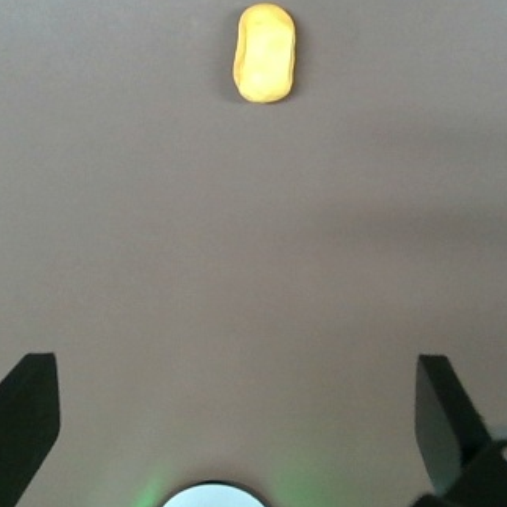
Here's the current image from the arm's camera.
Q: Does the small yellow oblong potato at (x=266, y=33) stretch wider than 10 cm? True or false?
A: false
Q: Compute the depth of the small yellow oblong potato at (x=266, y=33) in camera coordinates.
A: That's 56.1 cm.
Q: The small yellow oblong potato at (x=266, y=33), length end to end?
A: Looks like 9.2 cm.
